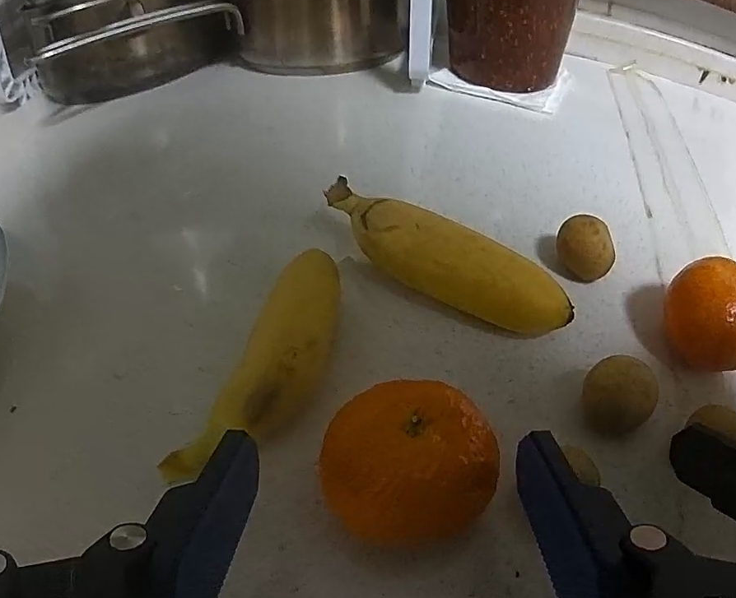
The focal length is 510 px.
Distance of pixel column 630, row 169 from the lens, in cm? approximately 27.3 centimeters
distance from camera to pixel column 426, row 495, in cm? approximately 11.3 centimeters
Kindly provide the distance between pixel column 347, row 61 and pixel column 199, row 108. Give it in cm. approximately 11.8 centimeters
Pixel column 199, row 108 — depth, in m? approximately 0.335 meters
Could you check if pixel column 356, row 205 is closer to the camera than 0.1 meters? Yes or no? no
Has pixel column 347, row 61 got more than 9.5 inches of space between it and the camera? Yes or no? yes
